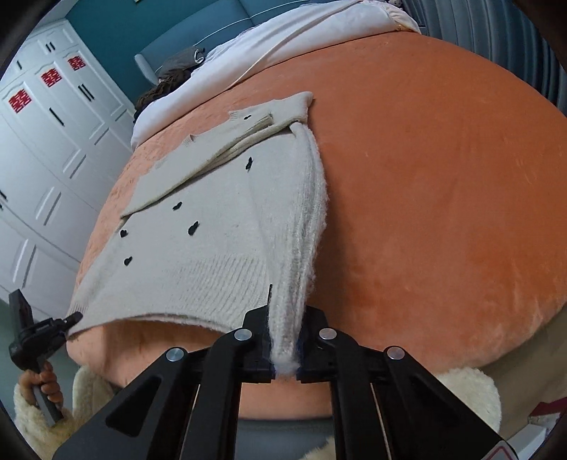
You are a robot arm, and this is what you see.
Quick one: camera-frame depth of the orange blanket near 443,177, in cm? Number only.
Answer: 21.5
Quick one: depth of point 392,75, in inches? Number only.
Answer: 15.7
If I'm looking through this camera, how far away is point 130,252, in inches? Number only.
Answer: 13.1
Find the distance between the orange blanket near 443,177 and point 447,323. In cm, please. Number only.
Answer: 17.5
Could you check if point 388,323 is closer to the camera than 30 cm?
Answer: Yes
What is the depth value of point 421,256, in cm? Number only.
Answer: 18.5
